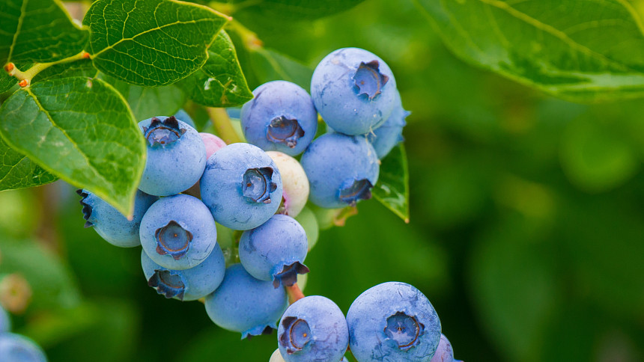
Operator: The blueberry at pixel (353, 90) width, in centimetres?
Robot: Approx. 1.6cm
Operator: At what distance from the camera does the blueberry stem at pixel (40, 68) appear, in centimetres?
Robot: Approx. 14.3cm
